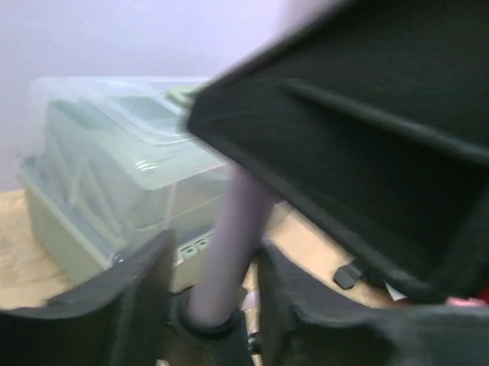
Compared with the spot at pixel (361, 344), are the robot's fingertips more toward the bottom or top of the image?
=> The robot's fingertips are nearer the top of the image than the spot at pixel (361, 344).
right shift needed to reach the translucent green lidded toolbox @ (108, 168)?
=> no
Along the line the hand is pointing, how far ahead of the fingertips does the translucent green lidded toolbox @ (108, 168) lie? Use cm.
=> That'd be 11.4 centimetres.
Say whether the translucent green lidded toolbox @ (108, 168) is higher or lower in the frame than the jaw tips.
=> In the frame, the translucent green lidded toolbox @ (108, 168) appears higher than the jaw tips.
